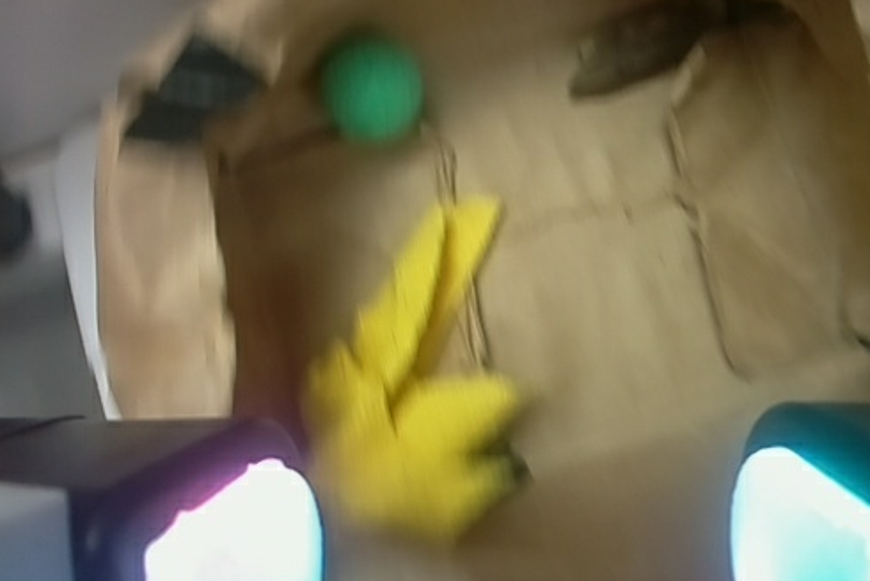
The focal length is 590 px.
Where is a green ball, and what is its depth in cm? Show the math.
Pixel: (373, 79)
Edge pixels: (371, 36), (371, 141)
Apparent span = 141 - 36 = 105 px
Actual span ≈ 3.9 cm
Depth = focal length · actual span / apparent span = 590 · 3.9 / 105 = 21.9 cm
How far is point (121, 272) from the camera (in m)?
0.147
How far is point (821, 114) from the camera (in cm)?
24.0
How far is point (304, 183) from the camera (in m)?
0.254
